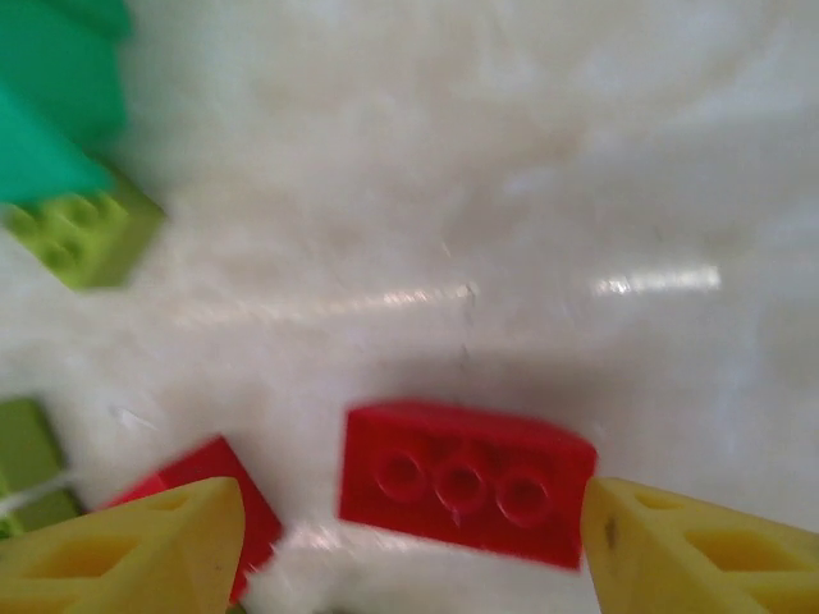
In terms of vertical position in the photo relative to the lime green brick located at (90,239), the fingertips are further down.
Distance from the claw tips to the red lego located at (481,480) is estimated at 3.7 centimetres.
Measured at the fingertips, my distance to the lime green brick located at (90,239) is 12.5 centimetres.
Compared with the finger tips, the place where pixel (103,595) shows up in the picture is lower.
